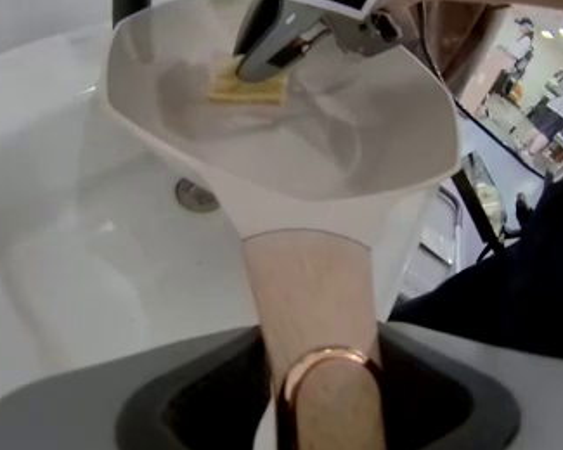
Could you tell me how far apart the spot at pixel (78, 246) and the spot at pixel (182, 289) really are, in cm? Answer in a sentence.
The distance from the spot at pixel (78, 246) to the spot at pixel (182, 289) is 12.5 centimetres.
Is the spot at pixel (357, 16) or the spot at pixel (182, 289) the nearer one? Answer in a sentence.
In the depth comparison of the spot at pixel (357, 16) and the spot at pixel (182, 289), the closer one is the spot at pixel (357, 16).
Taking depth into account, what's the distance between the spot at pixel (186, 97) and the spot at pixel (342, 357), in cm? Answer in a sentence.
distance from the spot at pixel (186, 97) to the spot at pixel (342, 357) is roughly 26.8 centimetres
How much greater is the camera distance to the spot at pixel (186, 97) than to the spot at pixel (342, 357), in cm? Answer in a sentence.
The camera's distance to the spot at pixel (186, 97) is greater than its distance to the spot at pixel (342, 357) by 16.9 centimetres.
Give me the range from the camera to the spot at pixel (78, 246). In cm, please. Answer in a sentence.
The estimated depth of the spot at pixel (78, 246) from the camera is 25.1 centimetres.
